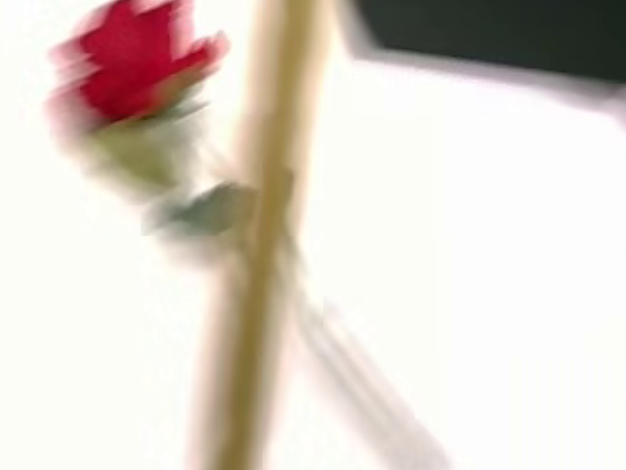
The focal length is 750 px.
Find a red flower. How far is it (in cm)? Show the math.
Location: (128, 56)
Edges: (99, 14), (167, 106)
Apparent size = √((167 - 99)² + (106 - 14)²) = 114 px
Real size ≈ 6.8 cm
Distance = focal length · real size / apparent size = 750 · 6.8 / 114 = 44.7 cm
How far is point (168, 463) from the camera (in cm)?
34.7
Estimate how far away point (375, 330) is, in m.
0.431
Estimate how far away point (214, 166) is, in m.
0.433
